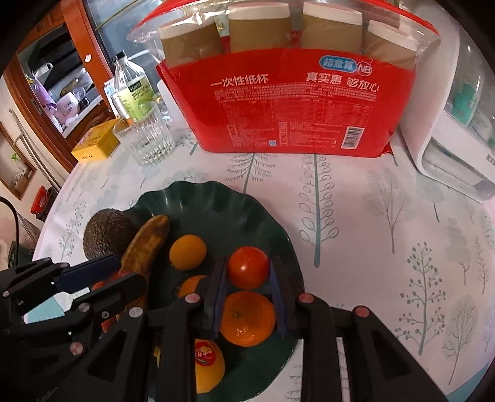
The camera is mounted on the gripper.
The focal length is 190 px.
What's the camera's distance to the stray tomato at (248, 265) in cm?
10.5 centimetres
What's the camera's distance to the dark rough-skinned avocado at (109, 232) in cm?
15.1 centimetres
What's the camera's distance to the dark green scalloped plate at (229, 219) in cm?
19.0 centimetres
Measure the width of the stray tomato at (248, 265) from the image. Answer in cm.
2.5 centimetres
